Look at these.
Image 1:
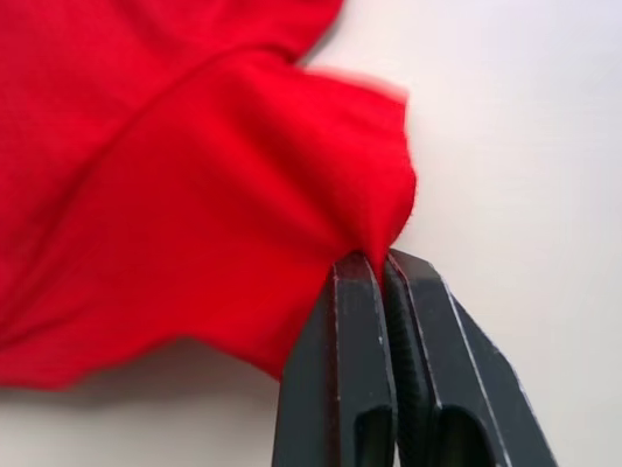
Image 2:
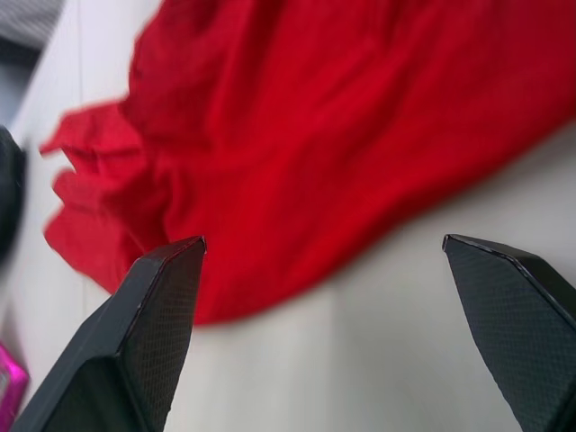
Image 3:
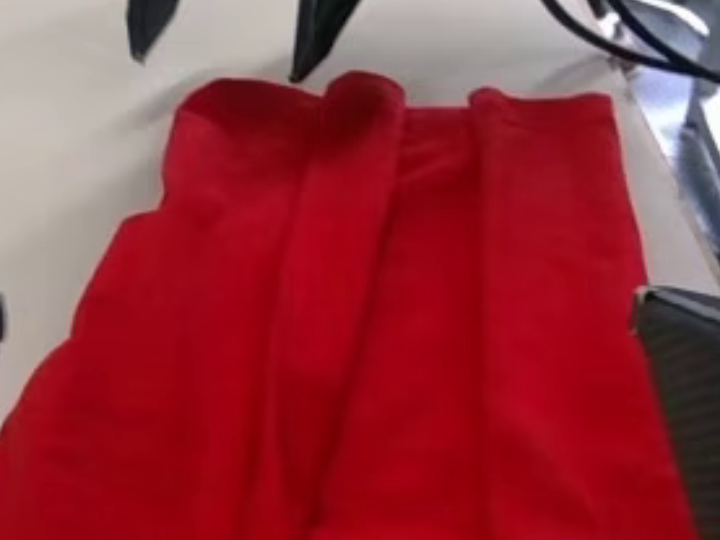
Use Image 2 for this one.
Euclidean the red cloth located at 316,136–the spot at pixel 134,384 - 10 cm.
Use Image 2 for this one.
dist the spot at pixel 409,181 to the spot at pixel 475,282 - 4 cm.
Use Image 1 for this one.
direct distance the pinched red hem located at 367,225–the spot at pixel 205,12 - 12 cm.
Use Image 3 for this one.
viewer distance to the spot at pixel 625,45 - 49 cm.
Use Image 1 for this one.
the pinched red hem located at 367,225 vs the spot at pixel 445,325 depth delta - 3 cm.
